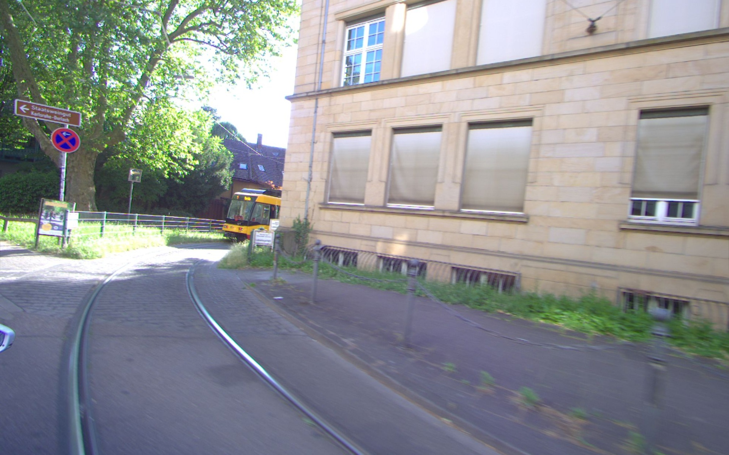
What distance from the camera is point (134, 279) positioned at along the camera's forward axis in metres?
7.49

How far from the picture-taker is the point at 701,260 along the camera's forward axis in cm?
793

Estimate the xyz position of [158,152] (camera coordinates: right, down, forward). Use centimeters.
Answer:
(-1303, -515, 2355)

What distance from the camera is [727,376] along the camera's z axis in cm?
460

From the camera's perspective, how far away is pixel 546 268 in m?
9.46

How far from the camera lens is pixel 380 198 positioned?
487 inches

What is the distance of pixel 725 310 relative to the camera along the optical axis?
7.64 m

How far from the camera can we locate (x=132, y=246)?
1243 centimetres

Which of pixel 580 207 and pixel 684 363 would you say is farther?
pixel 580 207

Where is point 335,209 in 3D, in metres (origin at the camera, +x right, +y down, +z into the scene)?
(-1.11, -0.98, 13.33)

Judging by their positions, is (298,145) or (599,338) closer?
(599,338)

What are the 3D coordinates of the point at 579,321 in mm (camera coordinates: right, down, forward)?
(3674, 1393, 6452)

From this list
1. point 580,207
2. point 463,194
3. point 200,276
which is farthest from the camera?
point 463,194

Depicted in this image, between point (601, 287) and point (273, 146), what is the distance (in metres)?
37.2

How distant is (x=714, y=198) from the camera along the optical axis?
25.7 feet

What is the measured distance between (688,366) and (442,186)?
7236mm

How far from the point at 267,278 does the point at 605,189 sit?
27.0 feet

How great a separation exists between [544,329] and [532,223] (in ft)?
14.0

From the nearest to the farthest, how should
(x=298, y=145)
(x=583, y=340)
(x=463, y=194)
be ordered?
1. (x=583, y=340)
2. (x=463, y=194)
3. (x=298, y=145)

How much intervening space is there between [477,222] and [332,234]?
517 cm

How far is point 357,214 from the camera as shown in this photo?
1286 centimetres

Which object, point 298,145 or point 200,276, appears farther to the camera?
point 298,145

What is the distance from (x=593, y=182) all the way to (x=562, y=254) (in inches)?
71.2
